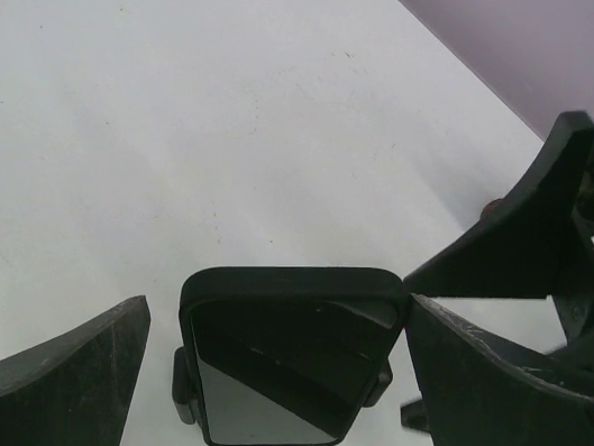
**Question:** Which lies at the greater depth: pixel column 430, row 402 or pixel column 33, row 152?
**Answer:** pixel column 33, row 152

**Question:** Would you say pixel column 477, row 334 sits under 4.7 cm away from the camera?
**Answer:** no

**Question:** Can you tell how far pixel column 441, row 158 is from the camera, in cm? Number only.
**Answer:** 56.1

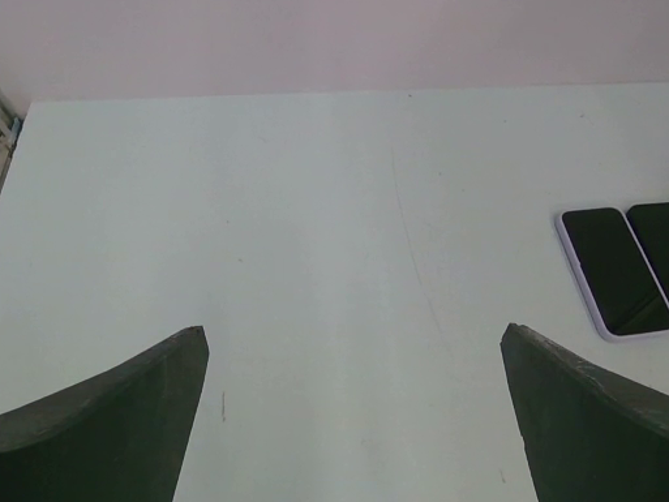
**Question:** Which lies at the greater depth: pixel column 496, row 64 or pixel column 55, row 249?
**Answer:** pixel column 496, row 64

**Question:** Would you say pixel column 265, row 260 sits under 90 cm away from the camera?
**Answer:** yes

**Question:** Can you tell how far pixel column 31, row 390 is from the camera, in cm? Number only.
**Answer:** 44.8

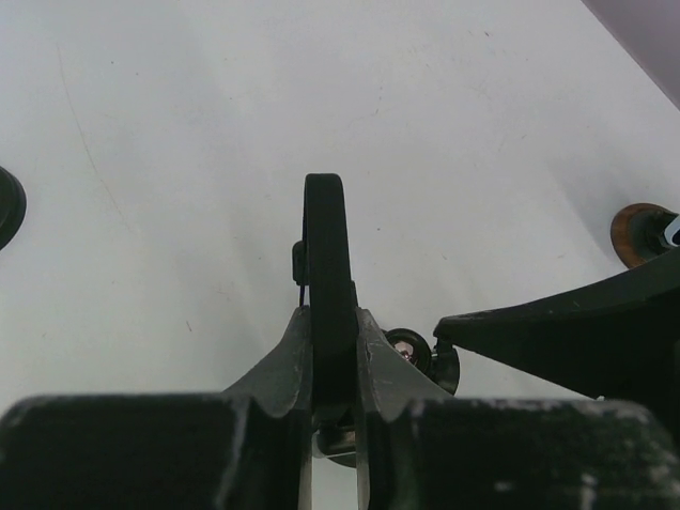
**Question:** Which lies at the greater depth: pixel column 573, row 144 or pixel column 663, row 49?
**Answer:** pixel column 663, row 49

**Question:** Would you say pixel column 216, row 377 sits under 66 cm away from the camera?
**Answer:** yes

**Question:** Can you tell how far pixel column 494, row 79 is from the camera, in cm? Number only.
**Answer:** 51.0

